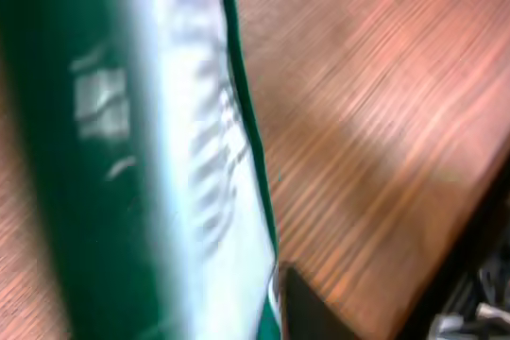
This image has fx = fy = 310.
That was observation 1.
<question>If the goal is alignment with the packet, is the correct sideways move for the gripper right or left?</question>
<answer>left</answer>
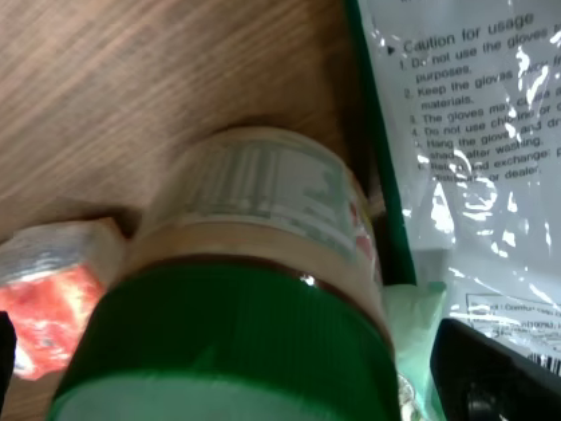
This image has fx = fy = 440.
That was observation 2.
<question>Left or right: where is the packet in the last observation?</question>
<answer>right</answer>
